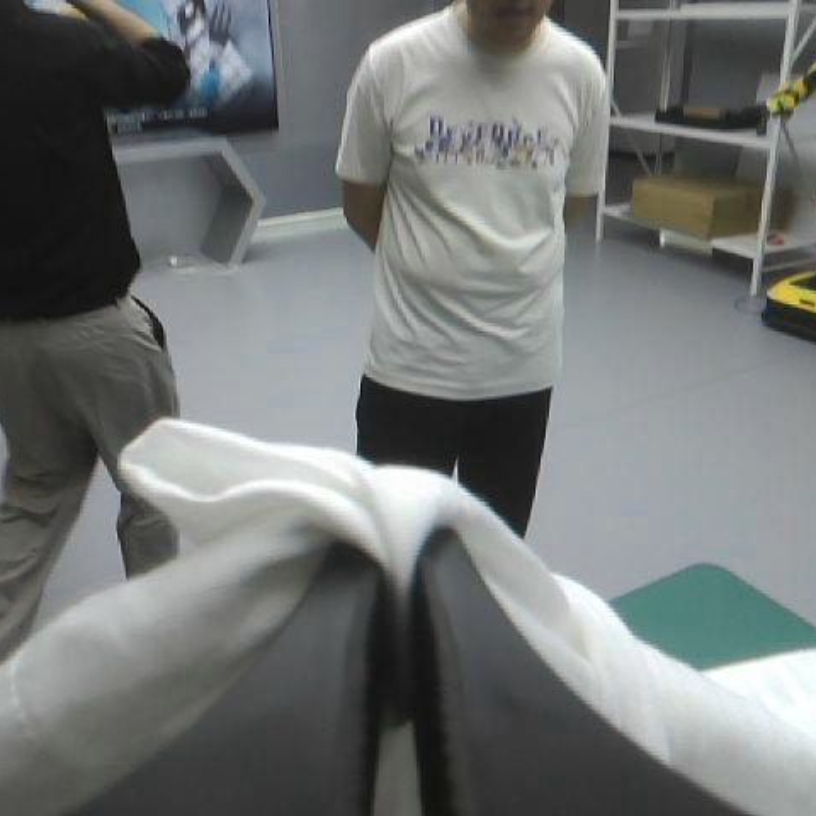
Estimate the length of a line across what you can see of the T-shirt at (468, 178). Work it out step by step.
True size ≈ 58.1 cm
Edge pixels: (441, 396), (485, 52)
Size in the image = √((485 − 441)² + (396 − 52)²) = 347 px
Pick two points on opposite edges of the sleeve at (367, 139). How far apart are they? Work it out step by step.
True size ≈ 17.0 cm
Edge pixels: (360, 183), (377, 82)
Size in the image = √((377 − 360)² + (183 − 82)²) = 102 px
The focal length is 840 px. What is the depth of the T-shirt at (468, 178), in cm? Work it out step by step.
Distance = focal length × true size / size in the image = 840 × 58.1 / 347 = 140.6 cm
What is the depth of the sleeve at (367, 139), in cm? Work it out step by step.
Distance = focal length × true size / size in the image = 840 × 17.0 / 102 = 140.0 cm
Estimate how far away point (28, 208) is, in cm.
149.1
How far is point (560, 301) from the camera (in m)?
1.539
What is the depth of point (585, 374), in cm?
350.3
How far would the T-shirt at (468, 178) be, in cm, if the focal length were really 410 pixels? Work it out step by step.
Distance = focal length × true size / size in the image = 410 × 58.1 / 347 = 68.6 cm
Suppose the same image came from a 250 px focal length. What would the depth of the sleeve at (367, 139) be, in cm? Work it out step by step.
Distance = focal length × true size / size in the image = 250 × 17.0 / 102 = 41.7 cm
